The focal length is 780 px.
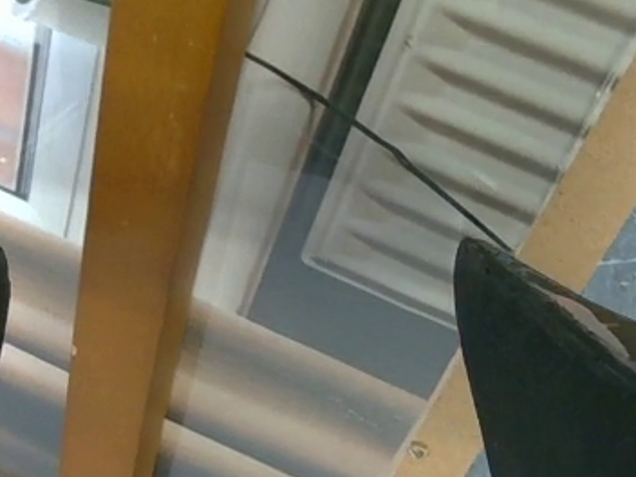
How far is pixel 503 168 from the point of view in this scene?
157mm

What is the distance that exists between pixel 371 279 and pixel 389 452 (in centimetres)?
5.3

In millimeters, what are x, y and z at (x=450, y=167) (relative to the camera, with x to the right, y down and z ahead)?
(26, -15, 159)

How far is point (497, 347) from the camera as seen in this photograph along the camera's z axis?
0.130m

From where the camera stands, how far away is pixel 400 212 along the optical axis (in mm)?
168

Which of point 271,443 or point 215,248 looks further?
point 271,443

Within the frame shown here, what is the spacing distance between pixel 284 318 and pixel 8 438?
116mm

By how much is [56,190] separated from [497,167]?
101mm

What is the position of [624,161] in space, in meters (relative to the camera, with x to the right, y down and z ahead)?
(0.056, -0.015, 0.149)

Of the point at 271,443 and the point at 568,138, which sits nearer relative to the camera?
the point at 568,138

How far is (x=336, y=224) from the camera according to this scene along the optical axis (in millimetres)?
173

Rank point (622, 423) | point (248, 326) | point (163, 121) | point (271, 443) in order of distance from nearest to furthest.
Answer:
point (622, 423), point (163, 121), point (248, 326), point (271, 443)

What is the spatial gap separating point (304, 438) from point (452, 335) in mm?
55

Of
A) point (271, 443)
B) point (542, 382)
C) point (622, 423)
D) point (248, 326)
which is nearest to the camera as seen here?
point (622, 423)

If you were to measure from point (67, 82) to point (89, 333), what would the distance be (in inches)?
2.18

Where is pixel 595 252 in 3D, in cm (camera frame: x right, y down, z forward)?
(5.4, 0.2, 16.1)

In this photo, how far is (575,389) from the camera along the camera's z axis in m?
0.102

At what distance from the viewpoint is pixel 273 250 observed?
17.9 centimetres

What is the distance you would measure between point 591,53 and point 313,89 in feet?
0.169

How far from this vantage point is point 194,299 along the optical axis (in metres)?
0.191

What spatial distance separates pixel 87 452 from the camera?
7.71 inches

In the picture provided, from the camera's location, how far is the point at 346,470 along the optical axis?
8.48 inches

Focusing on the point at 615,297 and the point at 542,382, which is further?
the point at 615,297
